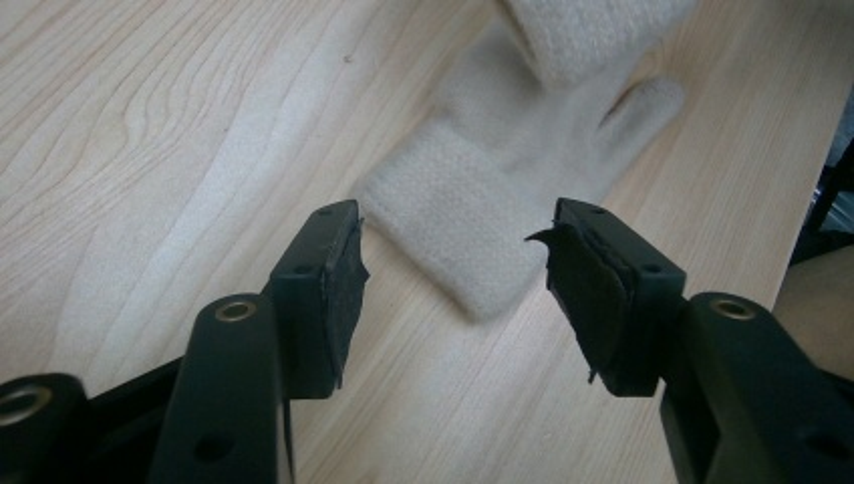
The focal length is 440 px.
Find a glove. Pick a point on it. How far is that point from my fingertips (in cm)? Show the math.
Where the fingertips would meet: pixel (466, 249), depth ≈ 11.2 cm
Glove: pixel (516, 146), depth ≈ 19.2 cm
Forward = object depth − fingertip depth = 19.2 − 11.2 = 8.0 cm
Right of the fingertips ≈ 2.9 cm
Down from the fingertips ≈ -4.4 cm
Distance = √(forward² + right² + down²) = √(8.0² + 2.9² + (-4.4)²) = 9.6 cm
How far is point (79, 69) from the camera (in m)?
0.172
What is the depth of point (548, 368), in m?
0.182
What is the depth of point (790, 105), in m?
0.254
